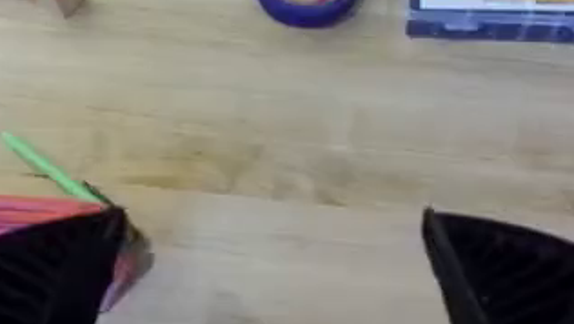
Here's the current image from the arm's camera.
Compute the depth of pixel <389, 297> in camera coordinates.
47.1 cm
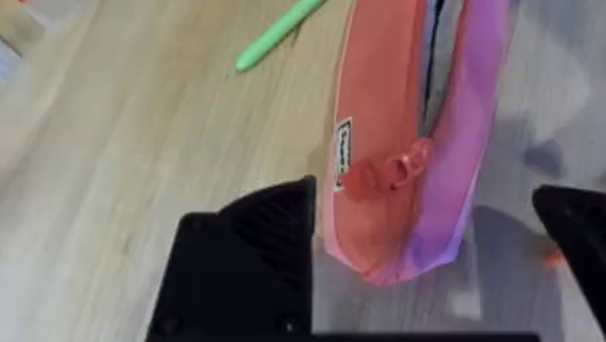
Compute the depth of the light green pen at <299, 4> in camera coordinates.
31.7 cm
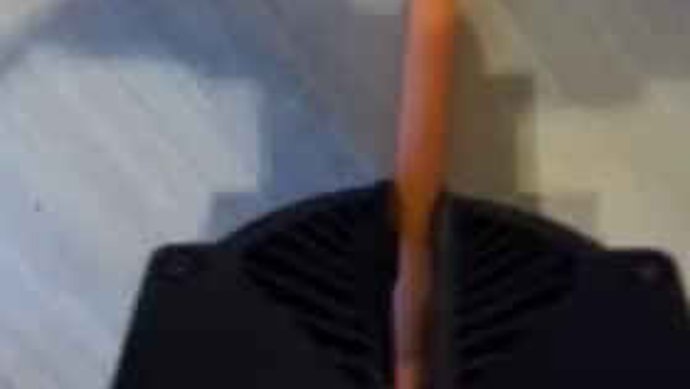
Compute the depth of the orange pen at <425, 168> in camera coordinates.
19.0 cm
